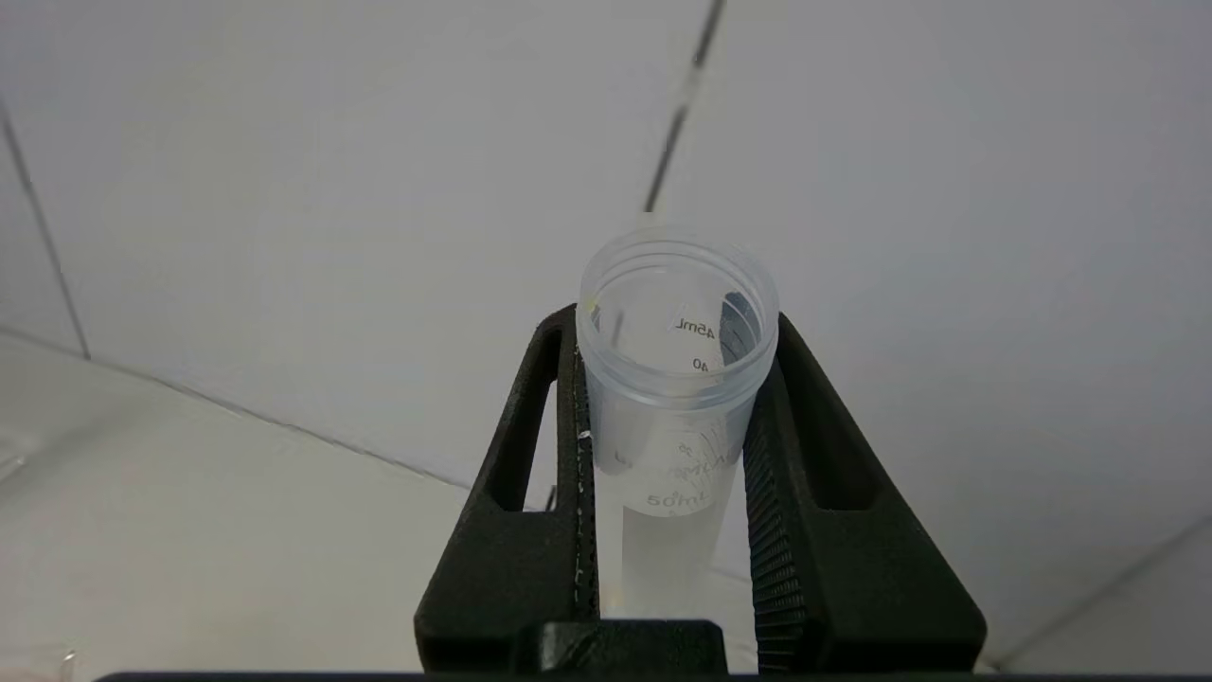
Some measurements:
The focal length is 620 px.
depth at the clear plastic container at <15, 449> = 41.4 cm.
